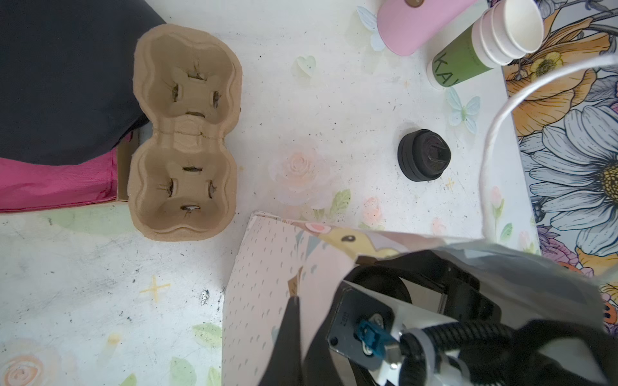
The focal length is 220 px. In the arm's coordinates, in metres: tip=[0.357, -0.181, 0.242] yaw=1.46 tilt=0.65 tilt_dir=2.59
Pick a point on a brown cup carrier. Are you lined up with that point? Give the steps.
Brown cup carrier: at (187, 77)
Spot straight below the gripper: (280, 284)
Offset right in the image ~ -0.084 m
Offset up in the image ~ 0.199 m
Image right, in the arm's axes = (cos(yaw), sin(yaw)) = (cos(1.46), sin(1.46)) = (0.111, 0.994)
Image up, in the arm's axes = (-sin(yaw), cos(yaw)) = (-0.994, 0.111)
Move = offset right * image right + offset up * image up = -0.084 * (0.111, 0.994) + 0.199 * (-0.994, 0.111) = (-0.207, -0.061) m
Target = tip + move = (0.357, -0.181) + (-0.207, -0.061) = (0.150, -0.242) m
Distance to move = sqrt((-0.207)**2 + (-0.061)**2) = 0.216 m
Lined up (within 0.02 m)? 0.216 >= 0.02, so no
